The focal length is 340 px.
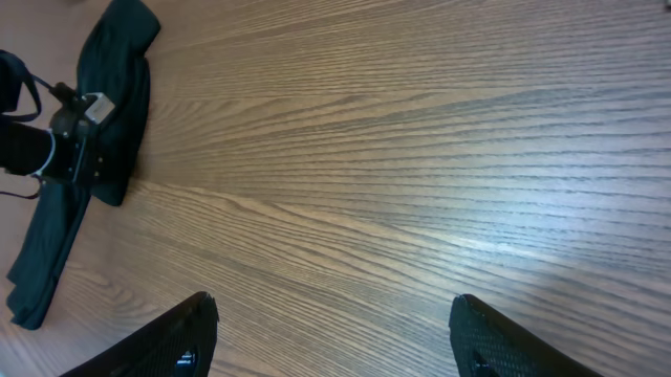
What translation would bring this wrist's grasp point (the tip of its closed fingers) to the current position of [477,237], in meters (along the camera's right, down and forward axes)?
(0.111, 0.004, 0.165)

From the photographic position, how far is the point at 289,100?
1.264 feet

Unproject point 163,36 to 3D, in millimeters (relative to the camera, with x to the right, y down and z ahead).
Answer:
(-280, -250, 557)

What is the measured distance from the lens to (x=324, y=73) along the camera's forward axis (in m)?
0.365

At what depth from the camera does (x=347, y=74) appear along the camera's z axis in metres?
0.349

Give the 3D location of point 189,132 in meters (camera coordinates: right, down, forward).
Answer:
(-0.201, -0.076, 0.475)

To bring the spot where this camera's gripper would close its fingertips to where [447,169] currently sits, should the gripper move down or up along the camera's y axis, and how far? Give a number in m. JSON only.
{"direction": "up", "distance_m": 0.050}

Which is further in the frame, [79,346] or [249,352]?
[79,346]

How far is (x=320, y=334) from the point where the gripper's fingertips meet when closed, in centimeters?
24.4

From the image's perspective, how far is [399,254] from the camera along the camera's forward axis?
0.948 feet

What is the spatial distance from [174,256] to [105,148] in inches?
7.80

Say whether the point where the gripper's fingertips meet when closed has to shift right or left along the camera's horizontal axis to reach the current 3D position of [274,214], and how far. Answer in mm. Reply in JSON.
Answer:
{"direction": "left", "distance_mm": 63}

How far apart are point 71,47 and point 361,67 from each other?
77.4 centimetres

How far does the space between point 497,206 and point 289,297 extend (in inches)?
8.30

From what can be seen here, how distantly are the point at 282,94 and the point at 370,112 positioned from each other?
0.120m

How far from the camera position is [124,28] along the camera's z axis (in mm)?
596

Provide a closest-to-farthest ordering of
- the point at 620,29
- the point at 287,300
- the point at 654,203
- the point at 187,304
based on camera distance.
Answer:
the point at 187,304
the point at 654,203
the point at 620,29
the point at 287,300

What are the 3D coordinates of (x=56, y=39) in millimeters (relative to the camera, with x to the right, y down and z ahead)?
(-669, -358, 814)

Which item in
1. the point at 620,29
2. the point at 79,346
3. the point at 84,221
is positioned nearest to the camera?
the point at 620,29

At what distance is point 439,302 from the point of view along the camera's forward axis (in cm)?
26.6

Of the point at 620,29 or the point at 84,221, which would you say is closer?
the point at 620,29

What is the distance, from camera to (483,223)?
25.9 cm

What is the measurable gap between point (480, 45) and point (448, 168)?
0.107 metres

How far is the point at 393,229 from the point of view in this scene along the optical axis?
0.295 m

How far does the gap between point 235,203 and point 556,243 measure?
0.319 meters

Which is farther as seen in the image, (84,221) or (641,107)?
(84,221)

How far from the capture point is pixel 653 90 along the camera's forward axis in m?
0.219
